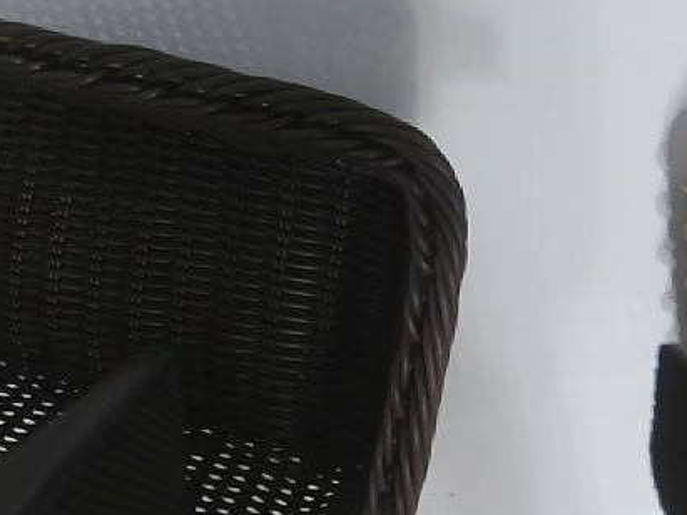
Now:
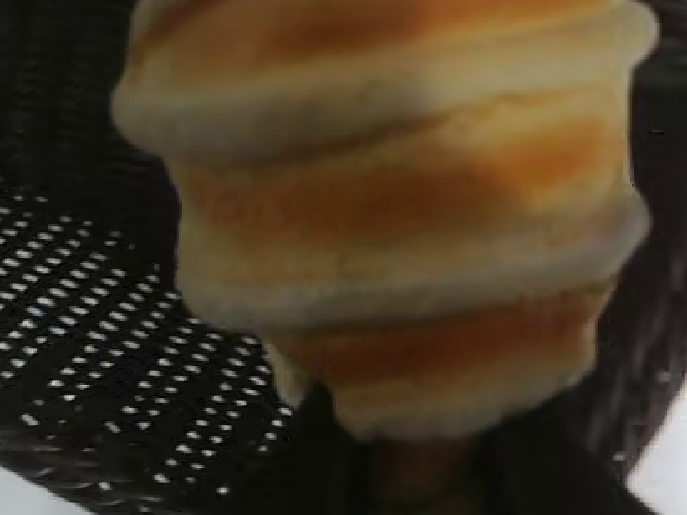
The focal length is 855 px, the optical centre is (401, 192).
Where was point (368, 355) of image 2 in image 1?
moved
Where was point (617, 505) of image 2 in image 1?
on the gripper
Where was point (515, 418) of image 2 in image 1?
on the gripper
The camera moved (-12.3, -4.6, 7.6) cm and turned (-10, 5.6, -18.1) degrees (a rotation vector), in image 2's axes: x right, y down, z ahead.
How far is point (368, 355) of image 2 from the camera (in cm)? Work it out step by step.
Match in image 1: it moved, so can't triangulate
Depth by eye ≈ 9.3 cm
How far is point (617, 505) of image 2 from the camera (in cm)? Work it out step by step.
Match in image 1: it moves with the camera, so can't triangulate
Depth by eye ≈ 7.9 cm
